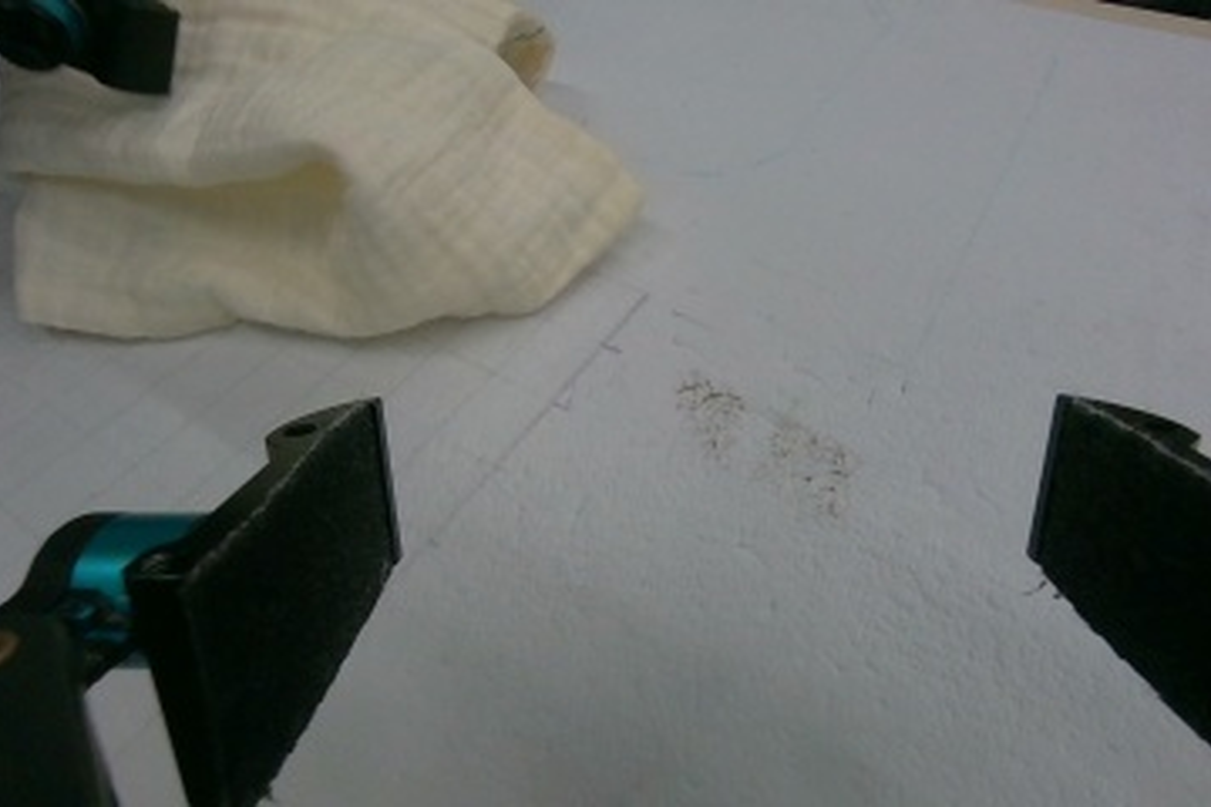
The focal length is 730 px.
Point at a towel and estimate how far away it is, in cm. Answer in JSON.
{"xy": [351, 193], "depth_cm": 18.2}
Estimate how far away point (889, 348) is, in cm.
19.8
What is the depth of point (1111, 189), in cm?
24.1
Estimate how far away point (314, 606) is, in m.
0.078
